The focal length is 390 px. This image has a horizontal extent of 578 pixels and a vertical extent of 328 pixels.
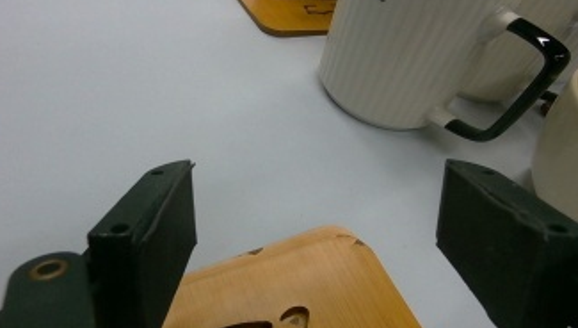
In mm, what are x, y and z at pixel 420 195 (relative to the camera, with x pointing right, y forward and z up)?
(69, 202, -16)

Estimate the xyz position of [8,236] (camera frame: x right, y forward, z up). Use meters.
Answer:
(-0.104, 0.141, -0.027)

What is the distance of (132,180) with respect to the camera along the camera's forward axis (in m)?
0.169

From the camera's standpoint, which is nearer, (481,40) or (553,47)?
(553,47)

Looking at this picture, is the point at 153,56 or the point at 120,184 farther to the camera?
the point at 153,56

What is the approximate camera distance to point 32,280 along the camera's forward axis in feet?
0.201

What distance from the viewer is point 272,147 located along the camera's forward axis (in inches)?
7.97

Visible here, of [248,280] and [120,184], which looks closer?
[248,280]

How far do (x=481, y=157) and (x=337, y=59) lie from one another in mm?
106

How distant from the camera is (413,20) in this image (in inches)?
7.11

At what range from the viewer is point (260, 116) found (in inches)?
8.51

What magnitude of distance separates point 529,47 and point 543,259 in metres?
0.219

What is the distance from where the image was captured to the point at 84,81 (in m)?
0.205

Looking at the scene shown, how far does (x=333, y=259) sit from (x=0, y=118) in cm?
16.4

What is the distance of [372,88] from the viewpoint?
8.35 inches

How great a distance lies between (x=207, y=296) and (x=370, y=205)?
93 mm

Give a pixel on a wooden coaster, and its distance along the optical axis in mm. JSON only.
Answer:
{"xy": [301, 298], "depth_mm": 140}

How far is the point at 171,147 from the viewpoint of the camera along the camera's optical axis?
0.187 m
